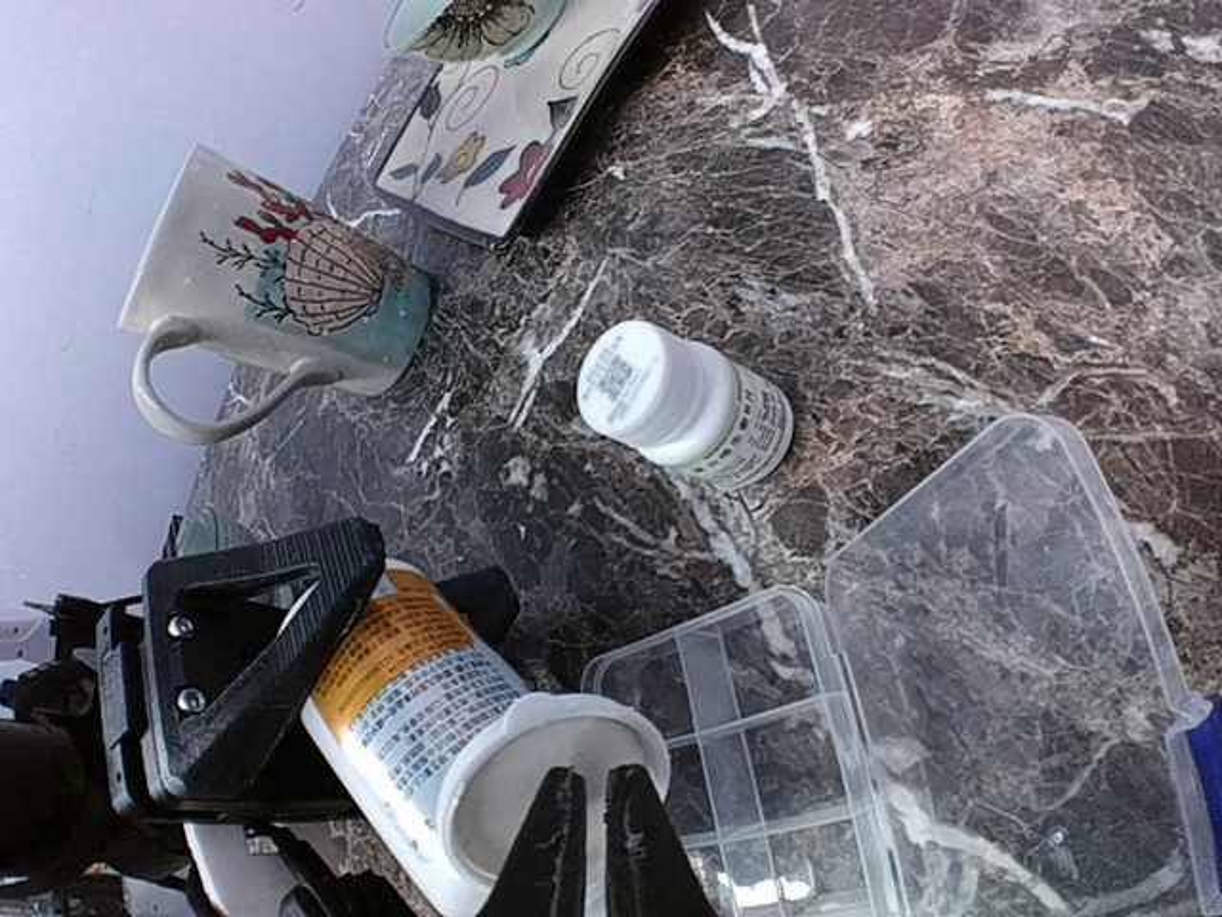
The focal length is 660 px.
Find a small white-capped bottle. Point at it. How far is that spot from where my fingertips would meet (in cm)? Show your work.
Where the fingertips would meet: pixel (595, 792), depth ≈ 9.4 cm
Small white-capped bottle: pixel (678, 402), depth ≈ 13.2 cm
Ahead = object depth - fingertip depth = 13.2 - 9.4 = 3.8 cm
Right of the fingertips ≈ 1.7 cm
Down from the fingertips ≈ -6.4 cm
Straight-line distance = √(ahead² + right² + down²) = √(3.8² + 1.7² + (-6.4)²) = 7.6 cm
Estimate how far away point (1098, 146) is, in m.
0.114
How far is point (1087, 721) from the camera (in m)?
0.094
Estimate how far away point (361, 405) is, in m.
0.339
